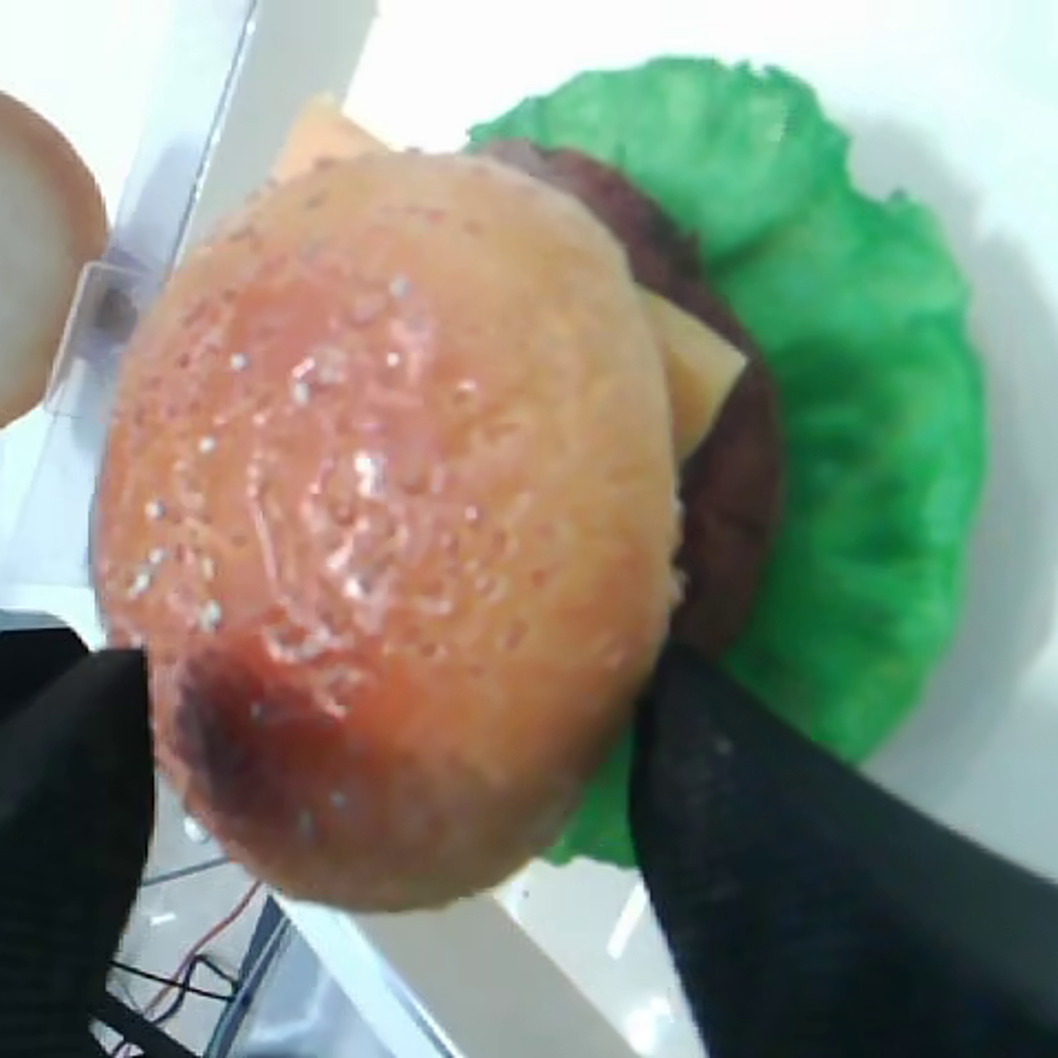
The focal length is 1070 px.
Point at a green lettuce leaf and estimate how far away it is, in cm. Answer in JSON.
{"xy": [845, 285], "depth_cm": 13.6}
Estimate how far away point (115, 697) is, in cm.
10.8
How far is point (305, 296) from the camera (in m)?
0.107
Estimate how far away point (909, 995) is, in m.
0.062
